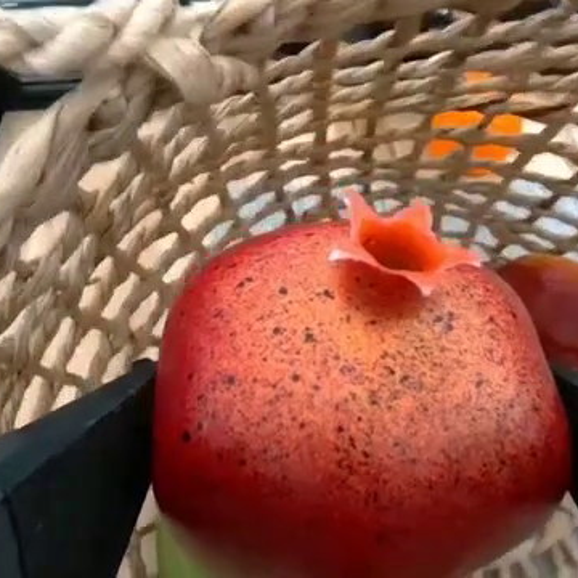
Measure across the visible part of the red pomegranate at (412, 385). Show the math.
Physical size ≈ 6.7 cm
Opposite edges: (156, 385), (554, 385)
Size in pixels = 554 − 156 = 398 px
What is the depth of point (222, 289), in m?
0.086
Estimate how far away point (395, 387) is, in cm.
7.7
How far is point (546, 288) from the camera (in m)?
0.253
